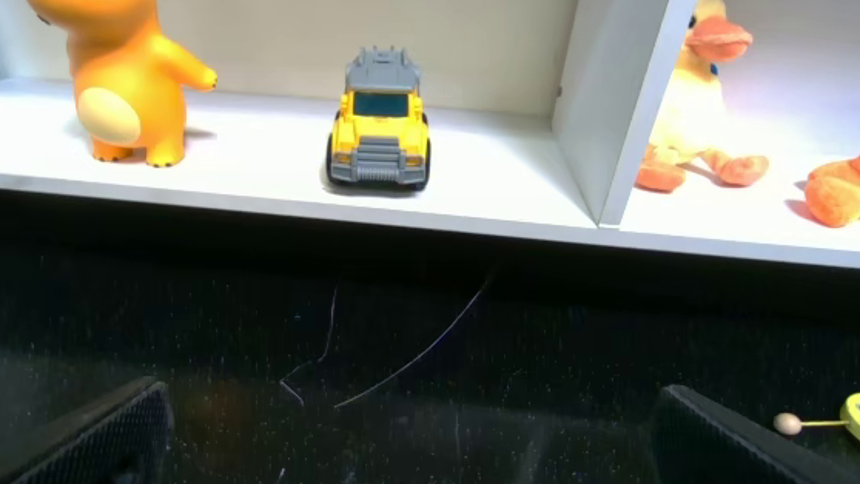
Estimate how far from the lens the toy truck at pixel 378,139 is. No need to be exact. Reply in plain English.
I'd say 0.29 m.
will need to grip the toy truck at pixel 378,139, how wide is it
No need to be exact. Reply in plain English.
Something like 0.05 m.
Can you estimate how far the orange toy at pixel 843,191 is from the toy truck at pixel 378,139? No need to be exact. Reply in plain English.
Around 0.28 m.
